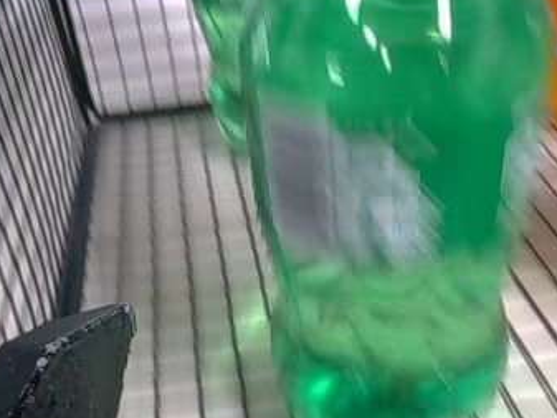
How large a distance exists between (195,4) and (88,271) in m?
0.110

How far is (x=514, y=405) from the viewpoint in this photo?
181mm

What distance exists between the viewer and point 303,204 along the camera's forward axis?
118 mm

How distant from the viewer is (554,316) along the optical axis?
0.210m

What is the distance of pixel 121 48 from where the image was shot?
12.59 inches

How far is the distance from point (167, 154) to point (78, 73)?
5.9 centimetres

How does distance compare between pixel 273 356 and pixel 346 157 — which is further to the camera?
pixel 273 356

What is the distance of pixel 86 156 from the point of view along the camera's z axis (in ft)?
1.035

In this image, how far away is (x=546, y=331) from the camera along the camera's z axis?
0.671ft

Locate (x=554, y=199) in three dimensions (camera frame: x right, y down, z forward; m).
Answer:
(0.112, -0.004, 0.262)

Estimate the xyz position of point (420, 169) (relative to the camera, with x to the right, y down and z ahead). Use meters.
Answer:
(0.024, -0.006, 0.110)

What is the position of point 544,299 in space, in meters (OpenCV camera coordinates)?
(0.090, 0.031, 0.216)

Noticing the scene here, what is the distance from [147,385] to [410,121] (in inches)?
5.10

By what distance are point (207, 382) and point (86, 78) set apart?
0.186 meters

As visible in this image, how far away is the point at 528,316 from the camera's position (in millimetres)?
211

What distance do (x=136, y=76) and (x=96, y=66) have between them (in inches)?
0.74

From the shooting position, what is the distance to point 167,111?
343 millimetres

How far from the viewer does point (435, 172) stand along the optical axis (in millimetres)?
110

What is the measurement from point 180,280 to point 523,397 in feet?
0.407
